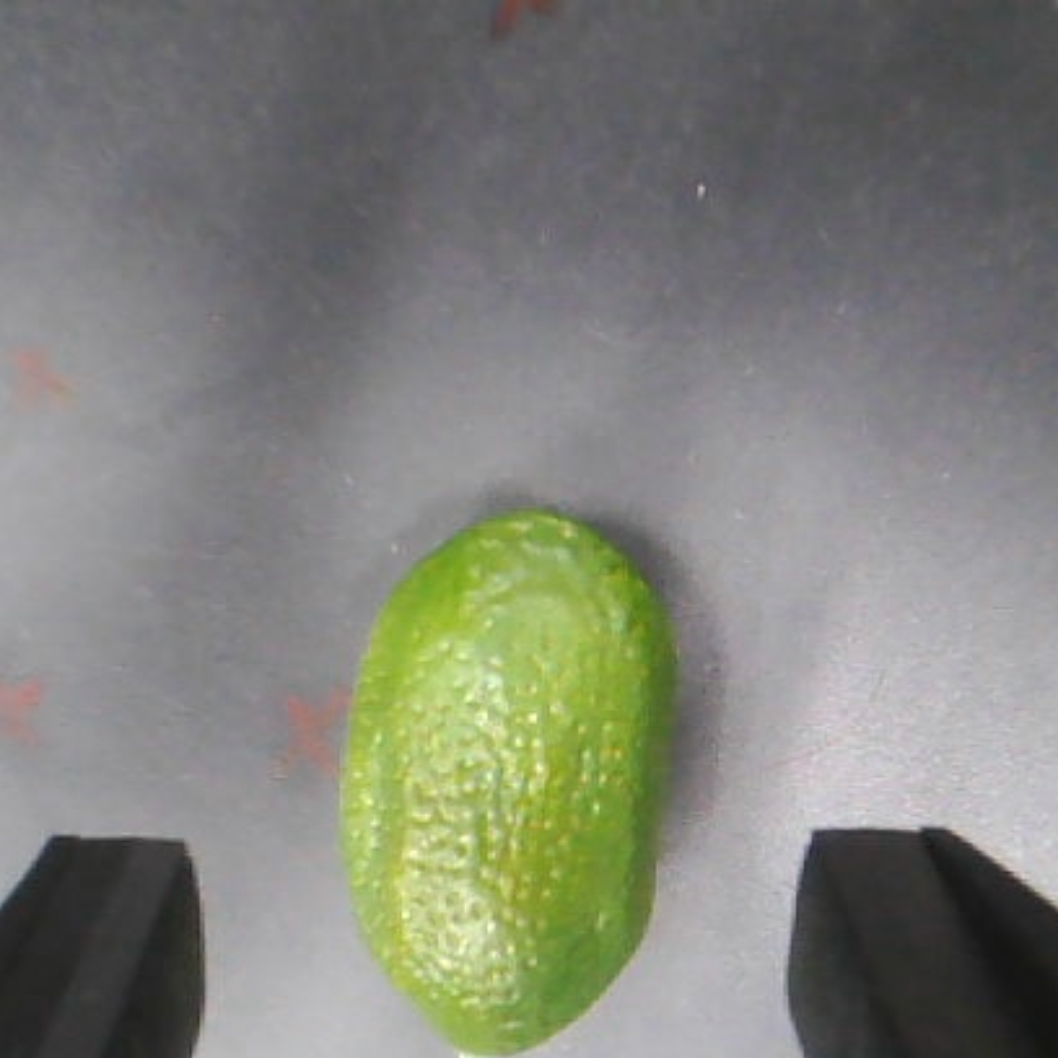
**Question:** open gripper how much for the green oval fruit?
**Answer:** 4.7 centimetres

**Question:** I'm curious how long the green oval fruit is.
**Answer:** 8.2 centimetres

